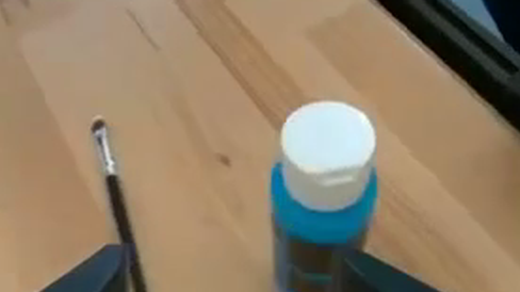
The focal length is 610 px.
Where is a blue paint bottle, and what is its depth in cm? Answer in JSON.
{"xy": [323, 176], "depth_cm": 17.1}
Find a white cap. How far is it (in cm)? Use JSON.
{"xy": [326, 138], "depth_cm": 17.5}
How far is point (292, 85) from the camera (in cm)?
31.4
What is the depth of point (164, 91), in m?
0.325
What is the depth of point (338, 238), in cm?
19.3
